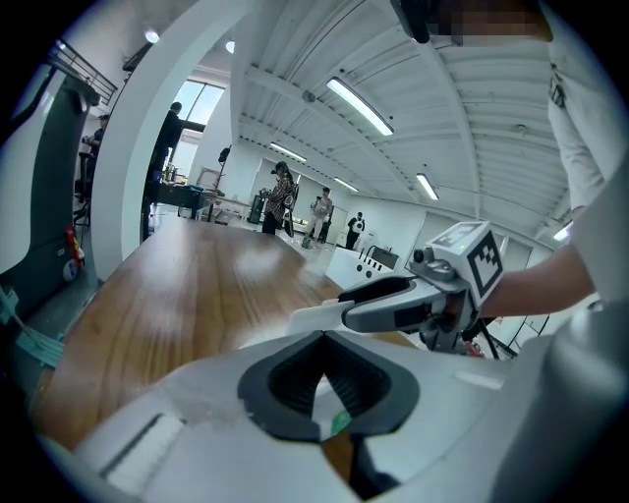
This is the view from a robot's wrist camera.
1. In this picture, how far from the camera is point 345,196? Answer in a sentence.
It's 4.86 metres away.
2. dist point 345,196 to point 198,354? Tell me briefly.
Best guess: 5.29 metres.
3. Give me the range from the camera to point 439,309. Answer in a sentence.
The depth is 0.13 metres.
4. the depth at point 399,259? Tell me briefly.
Close to 4.29 metres.
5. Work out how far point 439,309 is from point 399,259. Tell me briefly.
4.80 metres or so.
